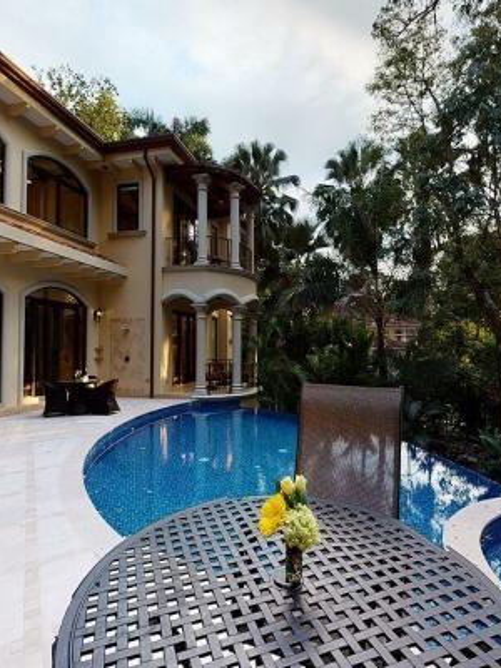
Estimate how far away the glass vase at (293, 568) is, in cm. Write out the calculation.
Opposite edges: (294, 546), (293, 590)
True size ≈ 18.3 cm
Size in pixels = √((294 − 293)² + (590 − 546)²) = 44 px
Focal length ≈ 460 px
Distance = focal length × true size ÷ size in pixels = 460 × 18.3 ÷ 44 = 191.3 cm
